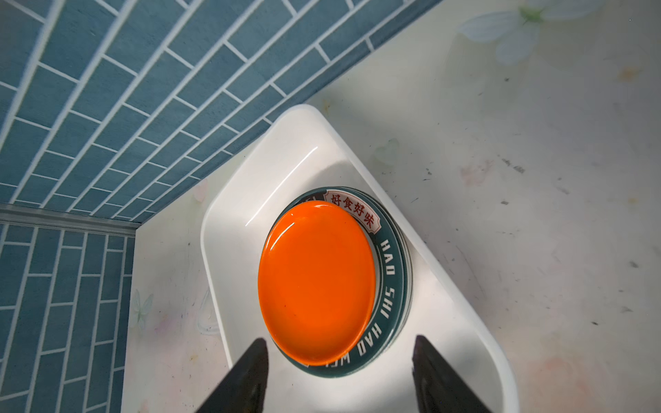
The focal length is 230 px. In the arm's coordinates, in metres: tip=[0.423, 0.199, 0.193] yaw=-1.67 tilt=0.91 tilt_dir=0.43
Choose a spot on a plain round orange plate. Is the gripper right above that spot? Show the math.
Plain round orange plate: at (317, 278)
Going straight down, the gripper lands at: (426, 312)
Error right in the picture: about -0.091 m
Error up in the picture: about 0.031 m
Picture right, in the arm's axes = (cos(yaw), sin(yaw)) = (cos(-1.67), sin(-1.67)) = (-0.099, -0.995)
Picture up, in the arm's axes = (-sin(yaw), cos(yaw)) = (0.995, -0.099)
Move = error right * picture right + error up * picture up = -0.091 * (-0.099, -0.995) + 0.031 * (0.995, -0.099) = (0.040, 0.087) m
New position = tip + move = (0.423, 0.199) + (0.040, 0.087) = (0.463, 0.286) m
Length of the move = sqrt(0.040^2 + 0.087^2) = 0.096 m
Lined up (within 0.02 m)? 0.096 >= 0.02, so no
